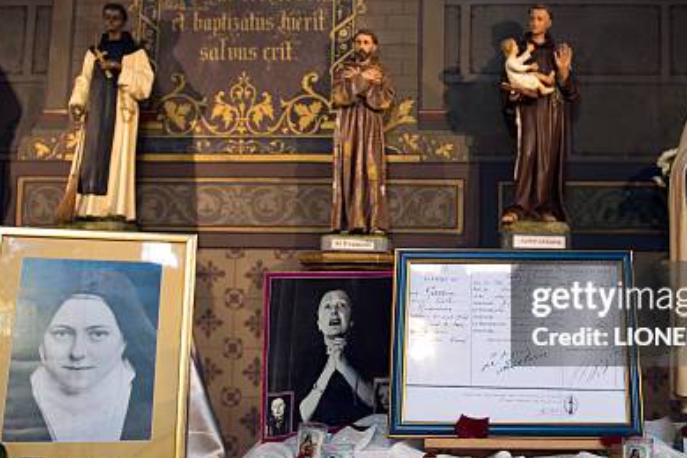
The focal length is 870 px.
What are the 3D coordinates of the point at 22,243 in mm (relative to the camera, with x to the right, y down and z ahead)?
(-1226, 55, 3455)

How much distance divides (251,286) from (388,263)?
0.91 m

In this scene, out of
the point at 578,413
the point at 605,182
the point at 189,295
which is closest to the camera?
the point at 578,413

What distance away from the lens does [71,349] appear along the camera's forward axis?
132 inches

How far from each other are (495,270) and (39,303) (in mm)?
1715

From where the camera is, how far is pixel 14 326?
11.0 ft

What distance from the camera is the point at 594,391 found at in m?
3.00

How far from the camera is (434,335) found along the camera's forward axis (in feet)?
10.3

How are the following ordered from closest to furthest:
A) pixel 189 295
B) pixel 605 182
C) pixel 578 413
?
pixel 578 413 < pixel 189 295 < pixel 605 182

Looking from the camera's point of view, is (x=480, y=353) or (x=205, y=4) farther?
(x=205, y=4)

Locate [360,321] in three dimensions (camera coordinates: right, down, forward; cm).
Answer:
(7, 37, 352)

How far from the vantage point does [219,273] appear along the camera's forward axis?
5016 mm

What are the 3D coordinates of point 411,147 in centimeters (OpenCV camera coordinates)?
(39, -47, 496)

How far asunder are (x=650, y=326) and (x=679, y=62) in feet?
5.04

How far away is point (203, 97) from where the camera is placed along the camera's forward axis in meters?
5.15

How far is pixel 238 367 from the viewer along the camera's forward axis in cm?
496

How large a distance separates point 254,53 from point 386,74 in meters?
0.81

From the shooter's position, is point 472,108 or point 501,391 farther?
point 472,108

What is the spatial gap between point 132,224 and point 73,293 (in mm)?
1430

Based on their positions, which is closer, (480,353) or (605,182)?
(480,353)

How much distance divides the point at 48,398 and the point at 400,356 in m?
1.30

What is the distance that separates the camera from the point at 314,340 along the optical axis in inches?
138

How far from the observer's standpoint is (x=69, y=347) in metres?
3.36
